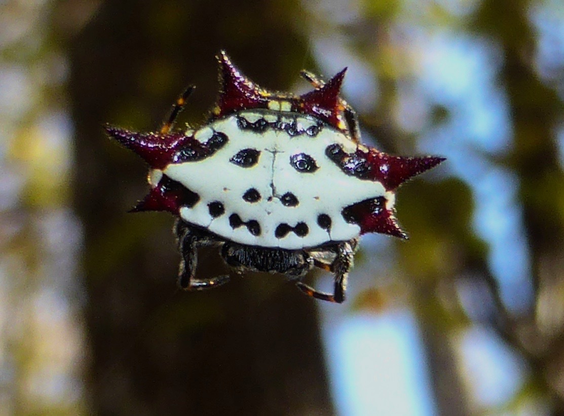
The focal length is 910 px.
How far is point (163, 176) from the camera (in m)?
0.03
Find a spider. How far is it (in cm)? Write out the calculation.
Location: (273, 182)
Edge pixels: (108, 133), (440, 162)
Apparent size = sqrt((440 - 108)^2 + (162 - 133)^2) = 333 px
Actual size ≈ 1.2 cm
Distance from the camera = focal length * actual size / apparent size = 910 * 1.2 / 333 = 3.3 cm
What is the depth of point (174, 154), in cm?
3.3
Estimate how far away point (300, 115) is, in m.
0.03
